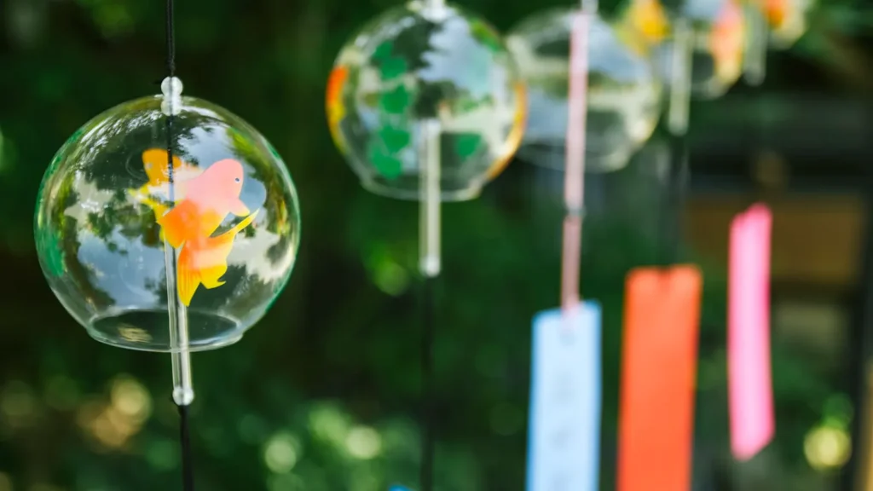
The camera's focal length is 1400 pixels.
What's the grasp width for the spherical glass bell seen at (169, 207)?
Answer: 0.079 m
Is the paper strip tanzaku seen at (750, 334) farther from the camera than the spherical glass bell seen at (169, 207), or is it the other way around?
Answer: The paper strip tanzaku
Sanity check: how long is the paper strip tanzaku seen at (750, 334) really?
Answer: 0.131 m
